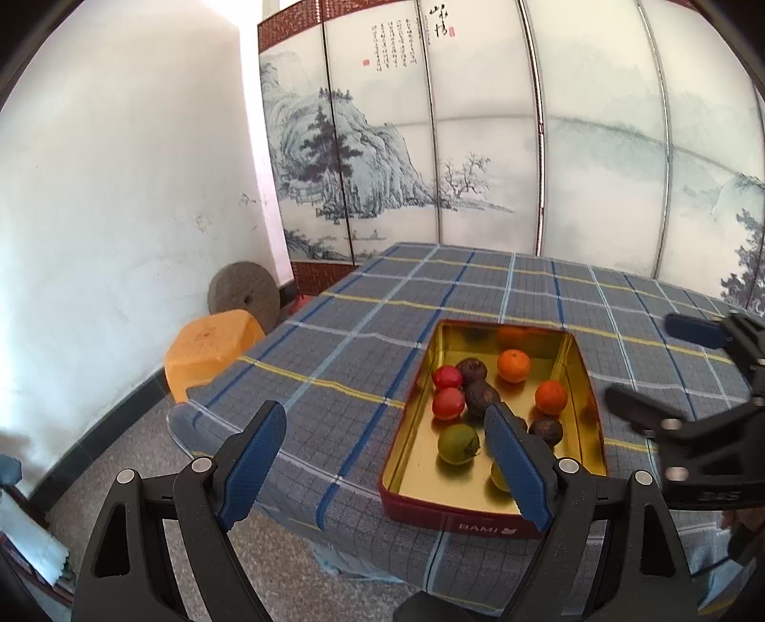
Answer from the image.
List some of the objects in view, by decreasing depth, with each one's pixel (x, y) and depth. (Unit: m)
1. round stone wheel: [247, 286]; 1.549 m
2. orange plastic stool: [206, 346]; 0.754 m
3. plaid tablecloth: [343, 369]; 0.372 m
4. red tomato: [445, 376]; 0.305 m
5. orange tangerine: [514, 366]; 0.305 m
6. red tomato: [448, 403]; 0.274 m
7. orange tangerine: [551, 397]; 0.258 m
8. green fruit: [458, 444]; 0.227 m
9. red and gold box: [416, 487]; 0.225 m
10. green fruit: [497, 477]; 0.202 m

